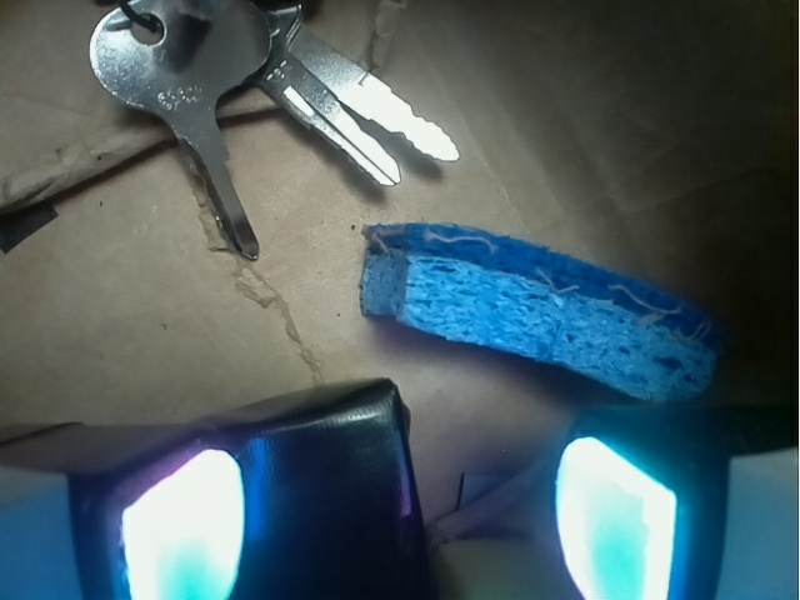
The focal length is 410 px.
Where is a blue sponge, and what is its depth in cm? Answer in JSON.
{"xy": [459, 284], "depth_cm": 6.8}
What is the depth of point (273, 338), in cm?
8.6
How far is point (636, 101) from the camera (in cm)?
8.4
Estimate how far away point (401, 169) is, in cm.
9.3
